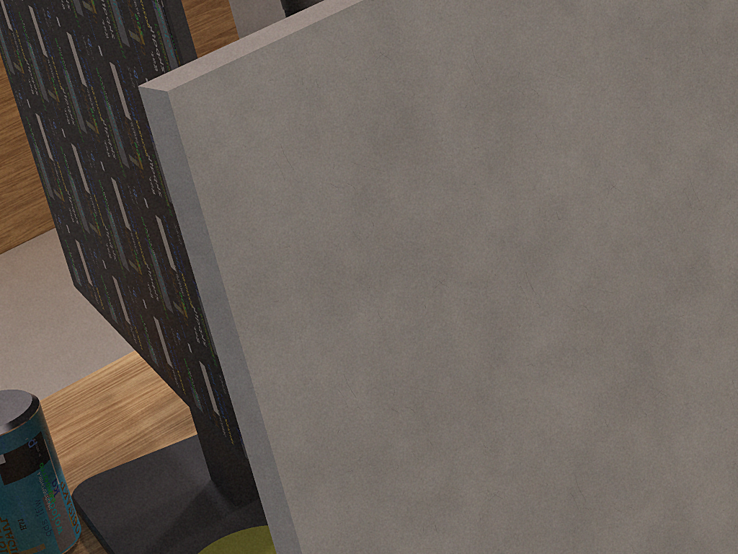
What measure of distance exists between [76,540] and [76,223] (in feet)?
0.81

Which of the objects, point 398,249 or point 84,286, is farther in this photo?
point 84,286

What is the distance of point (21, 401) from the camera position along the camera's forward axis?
167.7 cm

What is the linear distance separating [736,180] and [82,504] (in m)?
0.79

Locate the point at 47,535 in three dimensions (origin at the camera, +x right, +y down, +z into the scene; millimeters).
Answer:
(-221, 178, 1678)

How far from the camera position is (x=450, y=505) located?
1002mm

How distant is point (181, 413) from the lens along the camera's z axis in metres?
1.87

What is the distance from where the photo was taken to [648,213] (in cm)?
104.5

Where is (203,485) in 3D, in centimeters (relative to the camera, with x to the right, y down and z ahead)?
(-11.7, 14.7, 171.9)

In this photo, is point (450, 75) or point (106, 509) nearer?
point (450, 75)

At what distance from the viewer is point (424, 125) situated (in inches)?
37.90

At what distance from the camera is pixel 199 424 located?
5.544ft

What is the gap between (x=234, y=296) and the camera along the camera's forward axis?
919mm

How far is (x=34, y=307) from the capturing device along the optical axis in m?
4.23

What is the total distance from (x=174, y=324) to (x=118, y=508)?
19.0cm

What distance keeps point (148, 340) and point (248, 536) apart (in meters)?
0.33

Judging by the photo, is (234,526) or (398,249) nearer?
(398,249)
